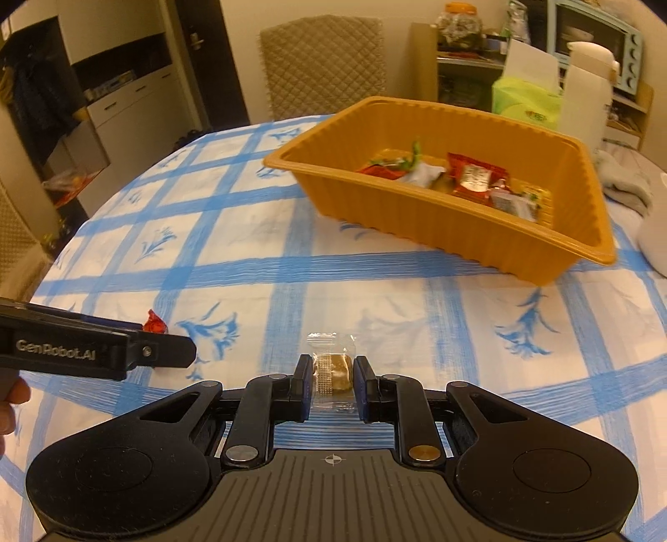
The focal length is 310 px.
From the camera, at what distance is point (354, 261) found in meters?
0.243

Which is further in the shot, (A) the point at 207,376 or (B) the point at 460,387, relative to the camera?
(A) the point at 207,376

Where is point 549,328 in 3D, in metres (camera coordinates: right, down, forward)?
(0.151, 0.028, 0.179)

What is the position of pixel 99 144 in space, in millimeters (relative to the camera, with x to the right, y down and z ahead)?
(-1613, -988, 1511)

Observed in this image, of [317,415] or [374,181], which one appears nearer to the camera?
[317,415]

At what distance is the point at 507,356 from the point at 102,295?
36.7 cm

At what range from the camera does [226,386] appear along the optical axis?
0.185 metres

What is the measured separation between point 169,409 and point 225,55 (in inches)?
126.88

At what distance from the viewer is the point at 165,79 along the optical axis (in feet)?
6.596

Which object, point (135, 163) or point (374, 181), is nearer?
point (374, 181)

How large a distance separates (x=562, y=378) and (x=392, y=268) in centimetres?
14.8

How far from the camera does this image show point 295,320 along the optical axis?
0.699ft

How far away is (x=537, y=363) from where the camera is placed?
0.542 ft

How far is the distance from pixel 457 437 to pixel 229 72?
3.247 metres

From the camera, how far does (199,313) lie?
228 mm

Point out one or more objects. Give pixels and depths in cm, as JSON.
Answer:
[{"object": "tray", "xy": [417, 220], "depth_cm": 22.0}, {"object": "snack wrappers", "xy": [475, 177], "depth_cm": 24.8}]

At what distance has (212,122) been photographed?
9.061 ft

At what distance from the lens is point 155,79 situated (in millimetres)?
1899
